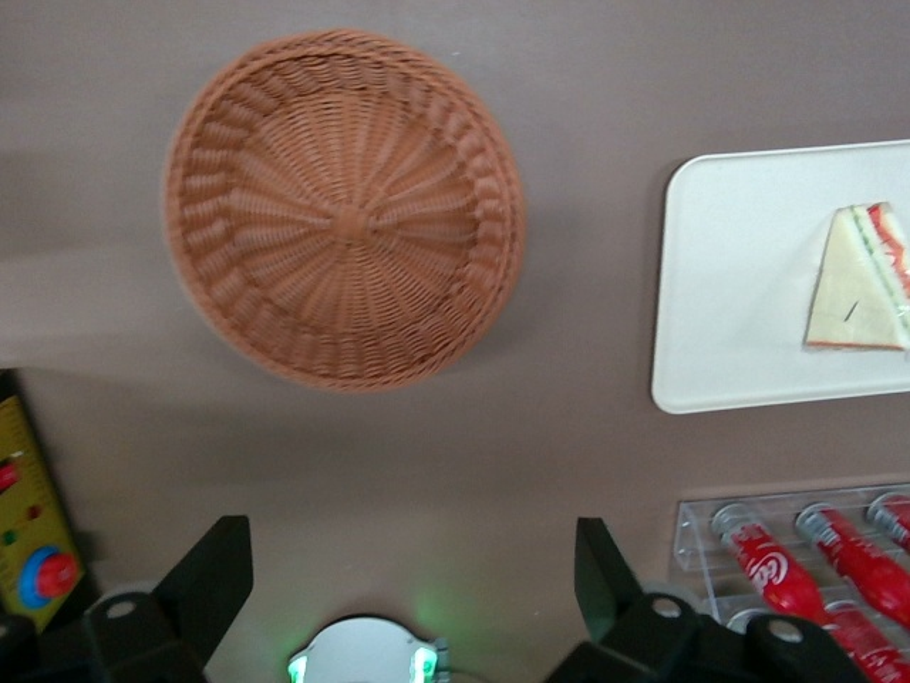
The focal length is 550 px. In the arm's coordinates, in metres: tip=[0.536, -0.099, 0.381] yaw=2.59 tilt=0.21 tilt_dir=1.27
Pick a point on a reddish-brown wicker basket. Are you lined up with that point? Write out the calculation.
Reddish-brown wicker basket: pixel (346, 205)
Going straight down, the gripper lands at: (420, 260)
Error right in the picture ~ -0.063 m
Error up in the picture ~ 0.051 m
Picture right, in the arm's axes = (cos(yaw), sin(yaw)) = (cos(2.59), sin(2.59)) = (-0.852, 0.524)
Picture up, in the arm's axes = (-sin(yaw), cos(yaw)) = (-0.524, -0.852)
Move = error right * picture right + error up * picture up = -0.063 * (-0.852, 0.524) + 0.051 * (-0.524, -0.852) = (0.027, -0.076) m
New position = tip + move = (0.536, -0.099) + (0.027, -0.076) = (0.563, -0.175) m
Distance to move = sqrt(0.027**2 + (-0.076)**2) = 0.081 m
Lined up (within 0.02 m)? 0.081 >= 0.02, so no
